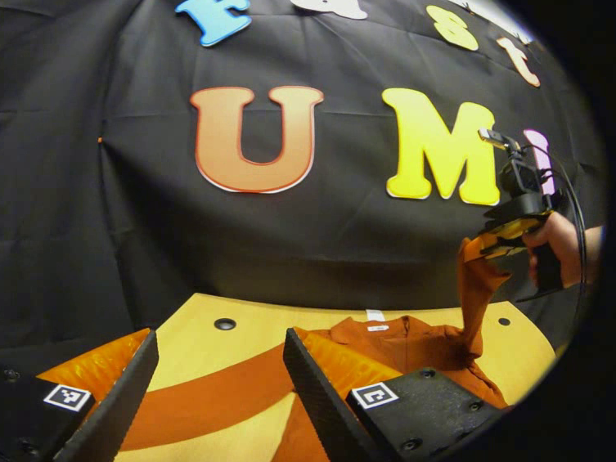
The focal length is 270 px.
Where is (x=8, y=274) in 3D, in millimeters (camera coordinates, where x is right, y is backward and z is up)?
(-697, -302, -136)

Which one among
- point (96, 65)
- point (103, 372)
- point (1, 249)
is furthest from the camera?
point (96, 65)

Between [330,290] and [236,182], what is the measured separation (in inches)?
15.45

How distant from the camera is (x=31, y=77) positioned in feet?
0.839

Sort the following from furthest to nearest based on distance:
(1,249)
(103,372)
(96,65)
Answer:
(96,65) → (1,249) → (103,372)

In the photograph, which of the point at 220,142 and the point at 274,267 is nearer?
the point at 220,142

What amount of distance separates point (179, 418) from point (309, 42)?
938 millimetres

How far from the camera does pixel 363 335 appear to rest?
22.31 inches

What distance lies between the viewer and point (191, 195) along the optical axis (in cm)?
56.8

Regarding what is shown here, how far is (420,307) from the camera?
688 mm

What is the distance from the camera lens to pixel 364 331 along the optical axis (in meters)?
0.585

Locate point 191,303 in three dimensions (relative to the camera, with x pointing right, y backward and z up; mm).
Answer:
(-314, -651, -237)

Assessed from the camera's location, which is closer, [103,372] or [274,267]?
[103,372]

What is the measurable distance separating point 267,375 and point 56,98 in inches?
35.59

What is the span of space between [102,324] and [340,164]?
0.815 meters

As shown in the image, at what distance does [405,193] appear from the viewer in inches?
22.91

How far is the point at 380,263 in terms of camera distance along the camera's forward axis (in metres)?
0.632

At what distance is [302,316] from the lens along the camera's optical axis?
0.666 m

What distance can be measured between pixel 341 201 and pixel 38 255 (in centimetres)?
76.6

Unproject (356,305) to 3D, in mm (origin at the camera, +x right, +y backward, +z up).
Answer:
(146, -702, -230)

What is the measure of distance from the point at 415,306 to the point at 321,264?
1.087ft

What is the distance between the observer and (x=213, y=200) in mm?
576

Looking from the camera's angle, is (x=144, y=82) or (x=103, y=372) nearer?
(x=103, y=372)
